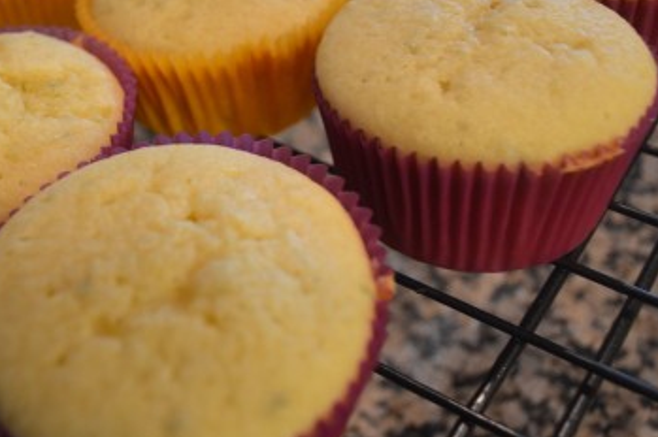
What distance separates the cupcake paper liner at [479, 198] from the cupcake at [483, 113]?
1.9 centimetres.
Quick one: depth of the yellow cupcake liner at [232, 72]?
26.4 centimetres.
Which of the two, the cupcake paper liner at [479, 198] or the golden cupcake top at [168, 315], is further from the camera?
The cupcake paper liner.
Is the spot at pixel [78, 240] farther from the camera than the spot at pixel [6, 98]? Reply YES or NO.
NO.
